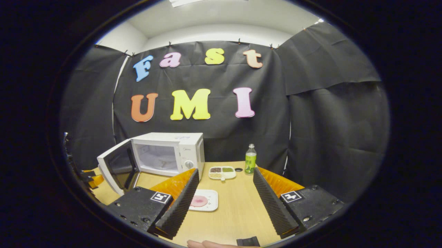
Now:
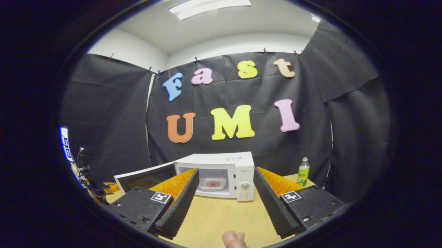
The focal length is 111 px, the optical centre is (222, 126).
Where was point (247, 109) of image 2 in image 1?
[206, 93]
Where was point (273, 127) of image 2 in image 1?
[229, 112]
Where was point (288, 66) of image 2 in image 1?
[258, 57]
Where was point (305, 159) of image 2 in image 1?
[251, 146]
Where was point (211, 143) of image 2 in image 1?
[169, 123]
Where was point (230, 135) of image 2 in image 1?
[187, 116]
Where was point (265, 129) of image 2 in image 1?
[221, 113]
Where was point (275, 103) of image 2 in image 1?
[234, 90]
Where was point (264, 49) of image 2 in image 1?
[239, 40]
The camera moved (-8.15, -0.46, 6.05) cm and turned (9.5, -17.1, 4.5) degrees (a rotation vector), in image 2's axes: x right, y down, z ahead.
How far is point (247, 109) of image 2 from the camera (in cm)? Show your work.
Match in image 1: (206, 93)
Lens distortion: too large to triangulate
Depth by eye: about 83.3 cm
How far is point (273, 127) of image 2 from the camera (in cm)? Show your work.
Match in image 1: (229, 112)
Lens distortion: too large to triangulate
Depth by eye: about 75.2 cm
